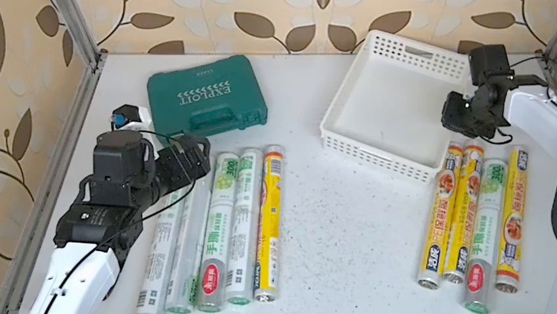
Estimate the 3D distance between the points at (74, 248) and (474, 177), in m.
0.745
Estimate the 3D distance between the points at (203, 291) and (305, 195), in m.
0.276
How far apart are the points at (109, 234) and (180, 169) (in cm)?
17.9
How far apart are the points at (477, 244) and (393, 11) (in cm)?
55.6
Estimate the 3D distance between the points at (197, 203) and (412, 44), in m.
0.622
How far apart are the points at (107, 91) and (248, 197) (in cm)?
47.6
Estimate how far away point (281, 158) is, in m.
1.009
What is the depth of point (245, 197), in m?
0.931
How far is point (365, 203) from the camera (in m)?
0.976
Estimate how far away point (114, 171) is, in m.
0.588
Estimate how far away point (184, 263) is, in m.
0.854
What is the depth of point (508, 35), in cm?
121.2
